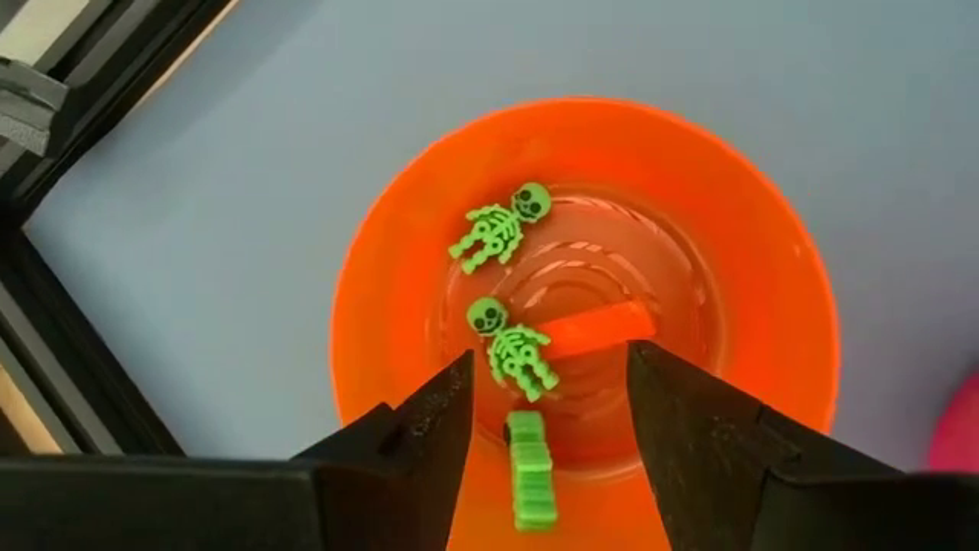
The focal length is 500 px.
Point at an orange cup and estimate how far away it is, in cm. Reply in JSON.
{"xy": [589, 283], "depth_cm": 15.5}
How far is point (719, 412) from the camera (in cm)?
7.2
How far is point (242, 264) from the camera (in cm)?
17.7
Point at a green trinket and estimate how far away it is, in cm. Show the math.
Location: (530, 469)
Opposite edges: (513, 472), (551, 469)
Size in the image = sqrt((551 - 513)^2 + (472 - 469)^2) = 38 px
True size: about 1.0 cm
Depth = focal length * true size / size in the image = 500 * 1.0 / 38 = 13.2 cm
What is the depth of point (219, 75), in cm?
17.7
